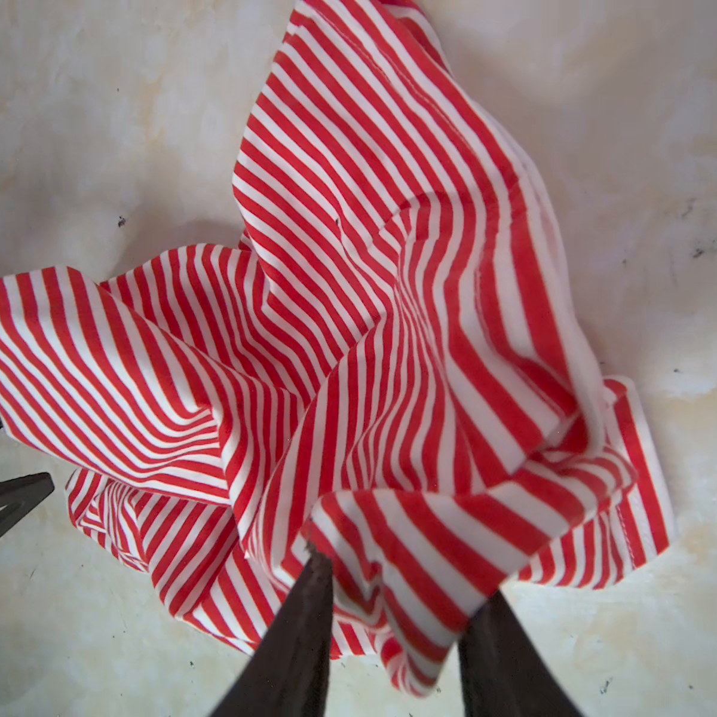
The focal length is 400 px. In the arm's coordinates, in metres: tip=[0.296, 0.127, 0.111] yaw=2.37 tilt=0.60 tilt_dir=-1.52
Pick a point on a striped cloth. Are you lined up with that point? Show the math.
Striped cloth: at (341, 386)
Going straight down, the gripper lands at: (484, 444)
Gap right in the image ~ -0.061 m
Gap up in the image ~ 0.024 m
Image right, in the arm's axes = (cos(yaw), sin(yaw)) = (cos(2.37), sin(2.37)) = (-0.717, 0.697)
Image up, in the arm's axes = (-sin(yaw), cos(yaw)) = (-0.697, -0.717)
Move = gap right * image right + gap up * image up = -0.061 * (-0.717, 0.697) + 0.024 * (-0.697, -0.717) = (0.027, -0.060) m
Goal = tip + move = (0.296, 0.127) + (0.027, -0.060) = (0.323, 0.067) m
Length of the move = sqrt(0.027**2 + (-0.060)**2) = 0.066 m
Lined up (within 0.02 m)? 0.066 >= 0.02, so no
